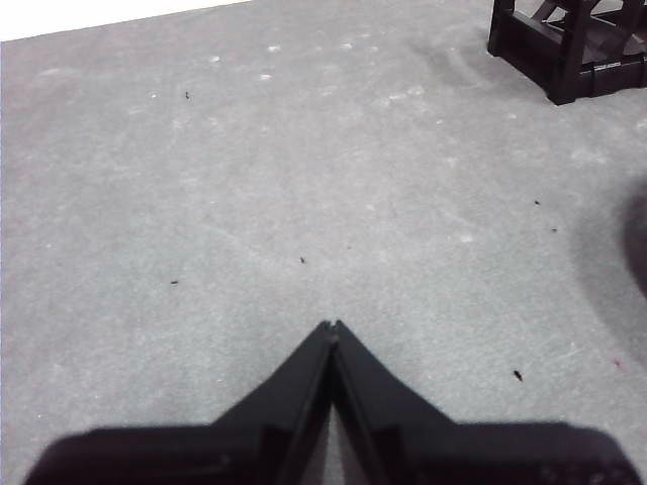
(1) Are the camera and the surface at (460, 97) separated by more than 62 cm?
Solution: Nope.
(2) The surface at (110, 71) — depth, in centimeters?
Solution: 49.5
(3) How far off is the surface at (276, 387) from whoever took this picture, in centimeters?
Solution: 9.1
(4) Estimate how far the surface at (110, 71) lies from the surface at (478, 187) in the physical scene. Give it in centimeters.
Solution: 41.5
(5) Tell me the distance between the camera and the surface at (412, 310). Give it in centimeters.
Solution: 22.7
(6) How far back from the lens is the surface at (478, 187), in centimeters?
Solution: 29.3
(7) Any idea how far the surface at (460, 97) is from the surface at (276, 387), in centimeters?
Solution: 34.7
